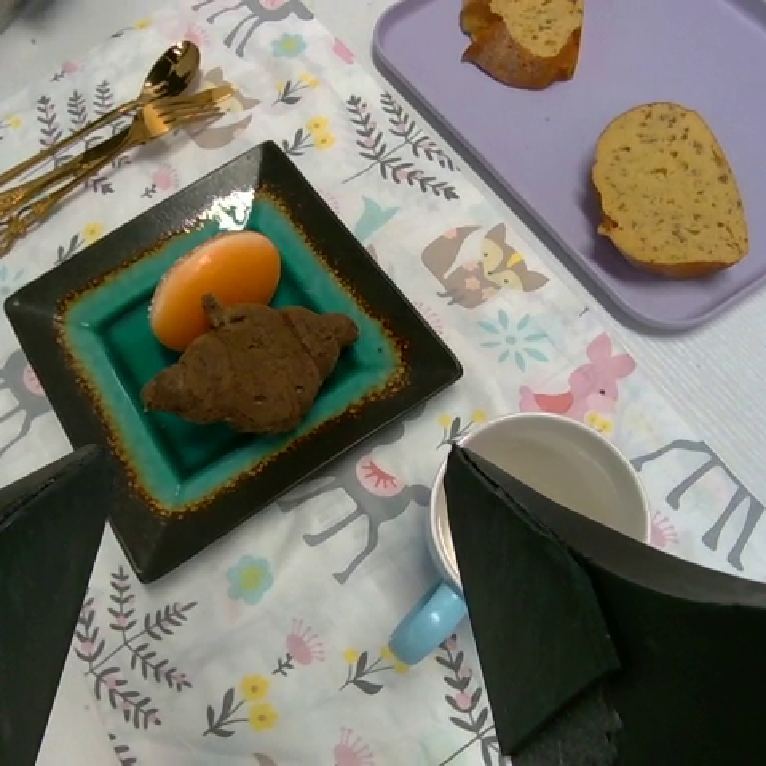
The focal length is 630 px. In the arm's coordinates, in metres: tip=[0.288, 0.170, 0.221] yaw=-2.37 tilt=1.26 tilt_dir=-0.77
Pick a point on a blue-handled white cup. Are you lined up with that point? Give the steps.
Blue-handled white cup: at (549, 450)
Spot straight below the gripper: (332, 560)
Offset right in the image ≈ 0.096 m
Offset up in the image ≈ 0.032 m
Image right, in the arm's axes = (cos(yaw), sin(yaw)) = (cos(-2.37), sin(-2.37)) = (-0.717, -0.697)
Image up, in the arm's axes = (-sin(yaw), cos(yaw)) = (0.697, -0.717)
Move = offset right × image right + offset up × image up = 0.096 × (-0.717, -0.697) + 0.032 × (0.697, -0.717) = (-0.047, -0.090) m
New position = tip + move = (0.288, 0.170) + (-0.047, -0.090) = (0.241, 0.080) m
Distance to move = √((-0.047)² + (-0.090)²) = 0.102 m
Lined up (within 0.02 m)? 0.102 ≥ 0.02, so no
